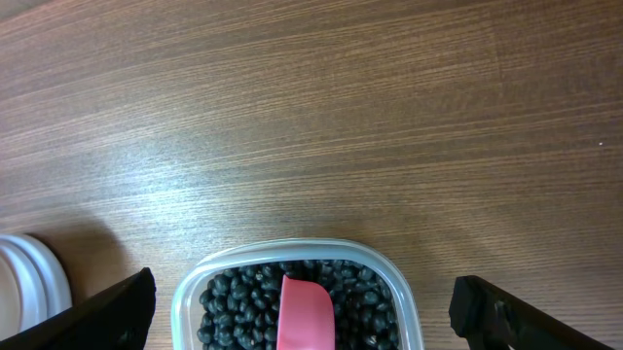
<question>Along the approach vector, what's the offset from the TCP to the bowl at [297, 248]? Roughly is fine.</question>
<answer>3 in.</answer>
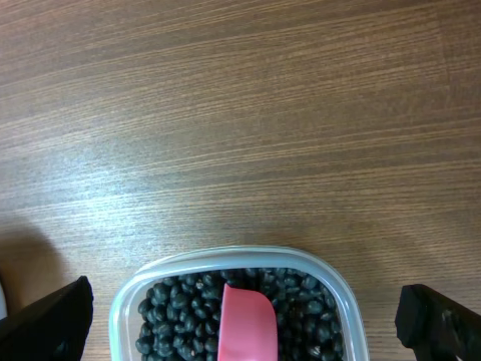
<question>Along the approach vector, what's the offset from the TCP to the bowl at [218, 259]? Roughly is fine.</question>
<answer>4 in.</answer>
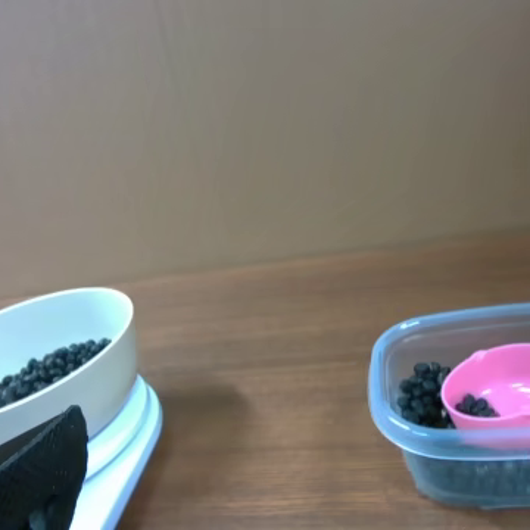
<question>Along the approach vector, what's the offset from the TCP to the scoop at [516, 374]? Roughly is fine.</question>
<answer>6 in.</answer>
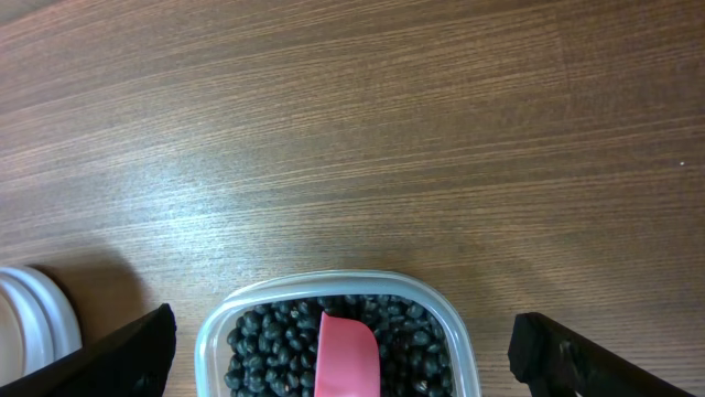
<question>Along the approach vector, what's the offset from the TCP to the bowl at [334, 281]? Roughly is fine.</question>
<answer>3 in.</answer>
